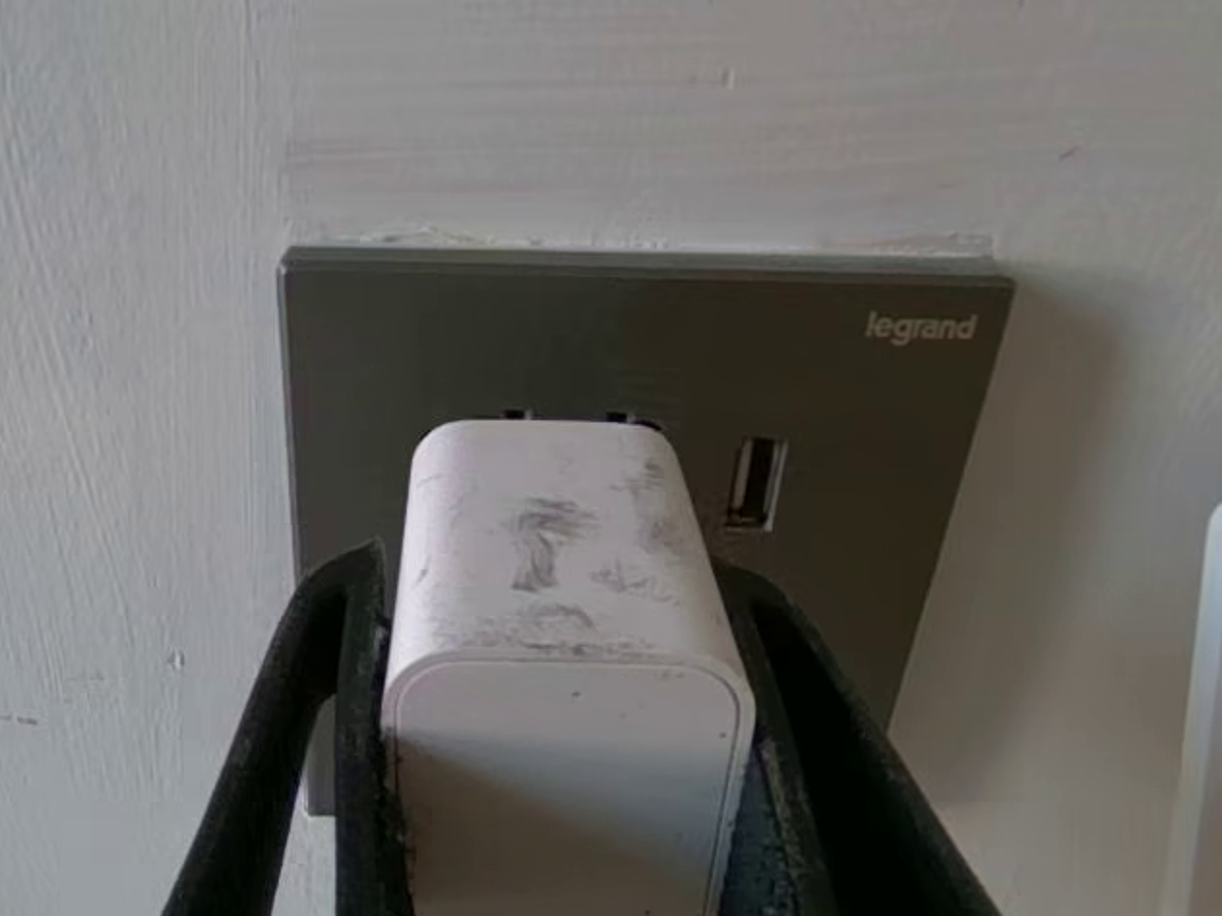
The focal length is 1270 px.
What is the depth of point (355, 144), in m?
0.15
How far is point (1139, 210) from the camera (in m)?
0.15
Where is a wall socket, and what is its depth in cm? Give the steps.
Location: (860, 438)
Endpoints: (280, 326), (956, 498)
Size in pixels = sqrt((956 - 280)^2 + (498 - 326)^2) = 698 px
Physical size: about 9.0 cm
Distance from the camera = focal length * physical size / size in pixels = 1270 * 9.0 / 698 = 16.4 cm
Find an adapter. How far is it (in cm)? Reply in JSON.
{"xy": [564, 785], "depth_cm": 10.2}
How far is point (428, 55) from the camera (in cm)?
14.5
